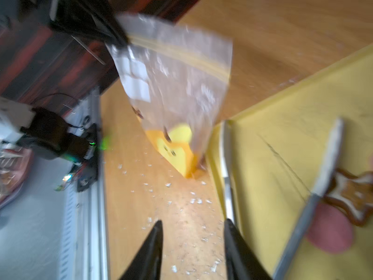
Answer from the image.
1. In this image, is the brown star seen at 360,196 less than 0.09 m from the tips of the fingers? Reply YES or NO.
NO
